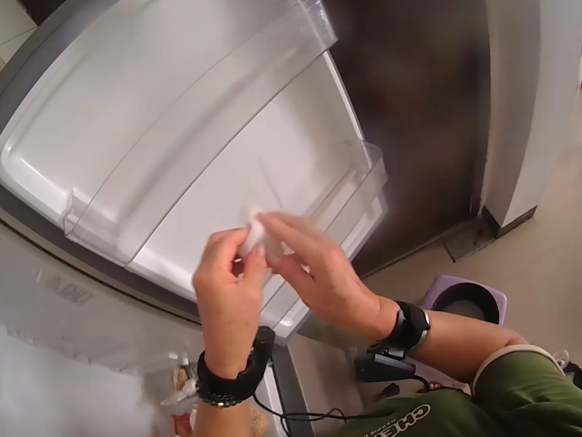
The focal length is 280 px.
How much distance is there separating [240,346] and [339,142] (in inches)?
15.17

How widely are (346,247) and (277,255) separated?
464mm

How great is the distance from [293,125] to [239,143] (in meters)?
0.10

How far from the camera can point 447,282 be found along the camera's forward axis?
77.3cm

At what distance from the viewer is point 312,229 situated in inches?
11.08

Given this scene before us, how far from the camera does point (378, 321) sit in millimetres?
252

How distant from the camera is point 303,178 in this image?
0.50 metres

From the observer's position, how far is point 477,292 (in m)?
0.77

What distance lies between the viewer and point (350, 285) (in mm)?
253

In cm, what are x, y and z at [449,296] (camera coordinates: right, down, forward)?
(50.3, 24.6, 76.6)

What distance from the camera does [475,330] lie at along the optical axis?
0.817 ft

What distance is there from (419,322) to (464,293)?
2.295ft

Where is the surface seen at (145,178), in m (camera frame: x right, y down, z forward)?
(-0.167, -0.047, 0.288)

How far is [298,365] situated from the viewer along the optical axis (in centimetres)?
68.0

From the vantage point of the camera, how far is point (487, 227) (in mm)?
1146

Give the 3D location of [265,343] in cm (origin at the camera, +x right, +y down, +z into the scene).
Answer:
(-2.9, 13.7, 28.7)
